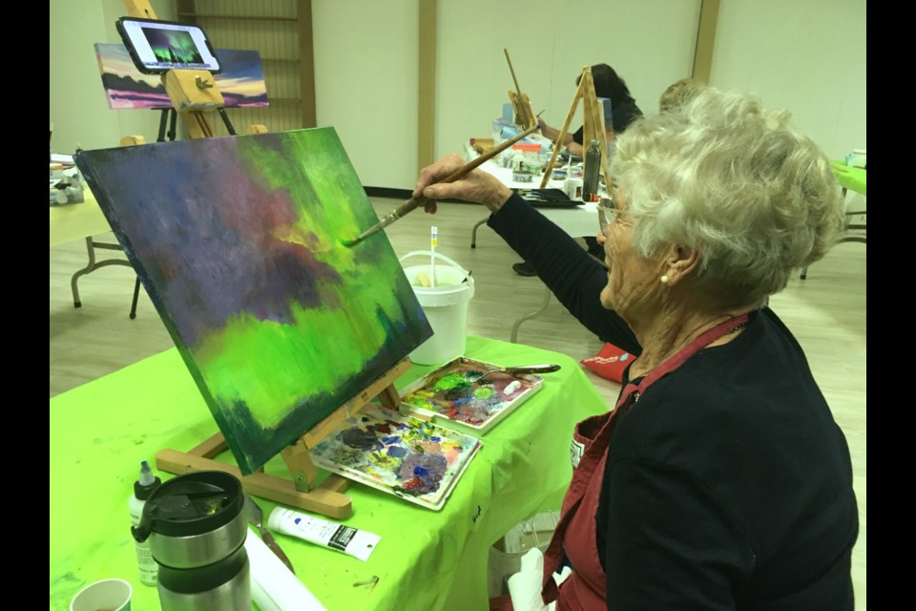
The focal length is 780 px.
(1) Report the longest visible dimension of the paintbrush at pixel <425, 200>. Report lengths in centimetres. Round it.
Solution: 35 cm.
